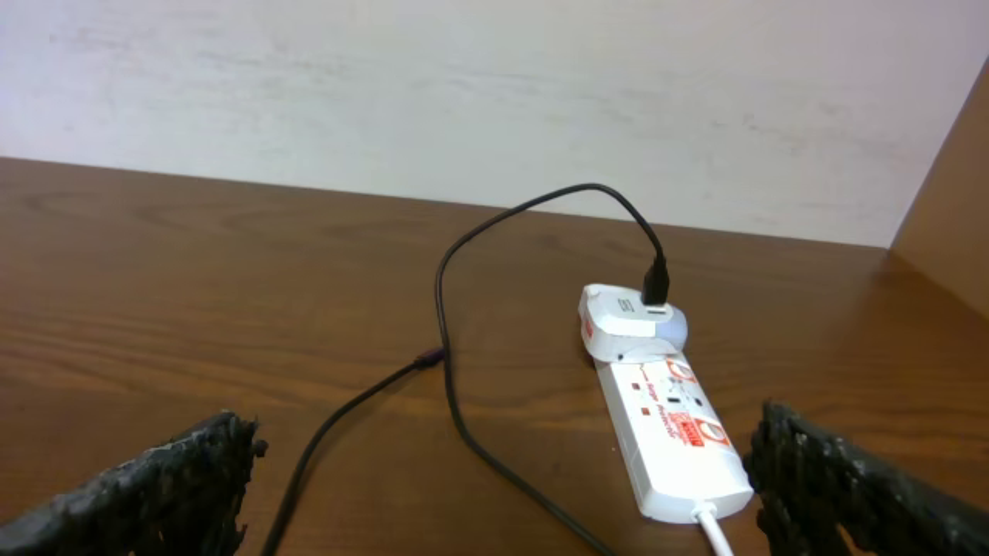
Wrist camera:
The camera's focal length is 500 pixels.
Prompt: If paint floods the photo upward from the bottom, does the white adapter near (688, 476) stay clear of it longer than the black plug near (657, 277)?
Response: no

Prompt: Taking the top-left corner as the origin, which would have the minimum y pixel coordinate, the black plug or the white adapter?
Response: the black plug

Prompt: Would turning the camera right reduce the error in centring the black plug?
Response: yes

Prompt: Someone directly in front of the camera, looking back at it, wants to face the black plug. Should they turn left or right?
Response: left

